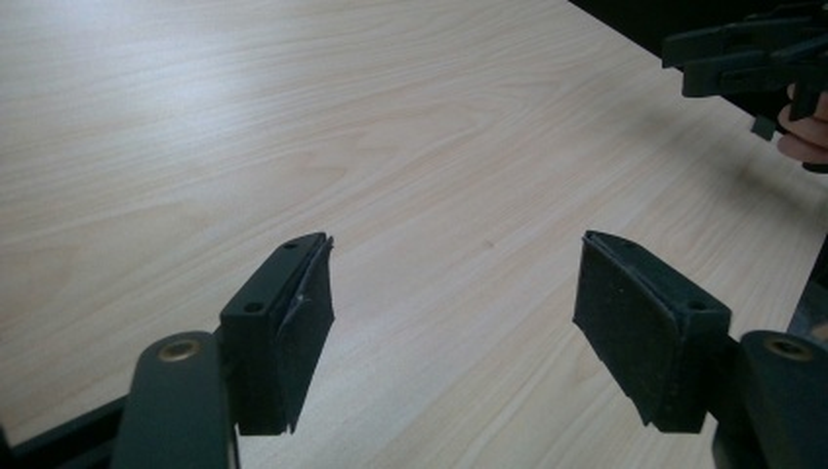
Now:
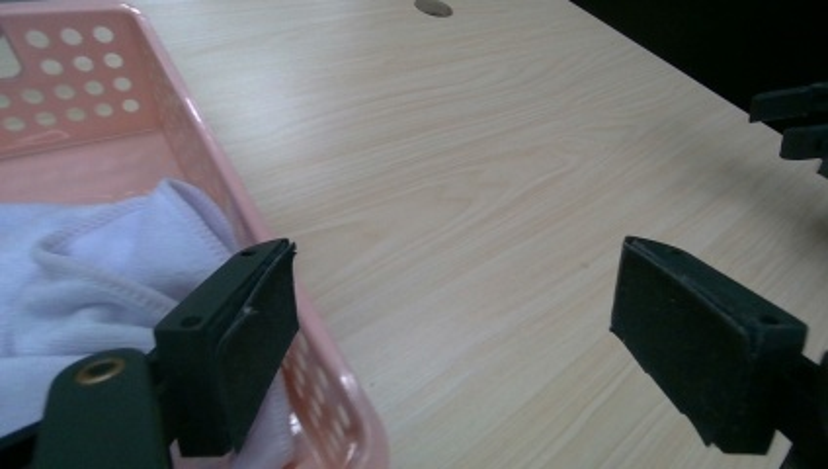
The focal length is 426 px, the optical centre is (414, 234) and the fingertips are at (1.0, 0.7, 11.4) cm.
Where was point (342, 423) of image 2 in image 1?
out of view
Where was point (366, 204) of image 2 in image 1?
[198, 178]
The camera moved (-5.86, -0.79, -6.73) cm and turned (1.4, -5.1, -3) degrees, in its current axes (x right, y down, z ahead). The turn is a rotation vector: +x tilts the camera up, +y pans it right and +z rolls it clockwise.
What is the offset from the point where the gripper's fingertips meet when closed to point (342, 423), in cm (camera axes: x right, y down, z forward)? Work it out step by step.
In image 1: out of view, so can't triangulate
Depth: about 14.8 cm
Right of the camera = (x - centre x) * depth / focal length = (342 - 414) * 14.8 / 426 = -2.5 cm
Down from the camera = (y - centre y) * depth / focal length = (423 - 234) * 14.8 / 426 = 6.6 cm
Offset = (right, down, depth) - fingertips = (-2.5, 6.6, 14.8) - (1.0, 0.7, 11.4) = (-3.5, 5.9, 3.4) cm
Would closing now pinch that exact spot? no
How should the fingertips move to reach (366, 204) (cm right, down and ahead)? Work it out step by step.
In image 1: (198, 178)
Lens distortion: small
With the camera's turn undone = (198, 178) rotated by (-1.4, 5.1, 3) degrees = (247, 181)
Disparity in x = 247 - 366 = -119 px
Pixels from centre = 247 - 414 = -167 px
Depth = (focal length * move right - pixels from centre * move ahead) / disparity = (426 * (-5.86) - (-167) * (-6.73)) / (-119) = (-2496.36 - 1123.91) / (-119) = -3620.27 / (-119) = 30.4 cm
Right of the camera = (x - centre x) * depth / focal length = (366 - 414) * 30.4 / 426 = -3.4 cm
Down from the camera = (y - centre y) * depth / focal length = (204 - 234) * 30.4 / 426 = -2.1 cm
Offset = (right, down, depth) - fingertips = (-3.4, -2.1, 30.4) - (1.0, 0.7, 11.4) = (-4.4, -2.8, 19.0) cm
Would closing now pinch that exact spot? no
